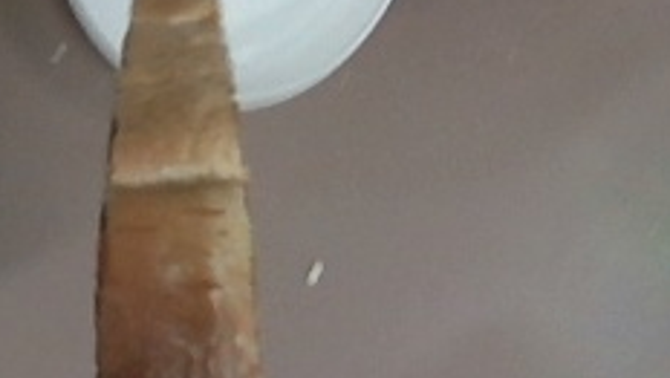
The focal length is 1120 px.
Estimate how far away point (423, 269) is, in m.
0.666
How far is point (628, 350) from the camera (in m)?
0.821
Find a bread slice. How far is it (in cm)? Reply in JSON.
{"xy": [174, 289], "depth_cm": 12.1}
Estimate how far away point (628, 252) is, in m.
0.789
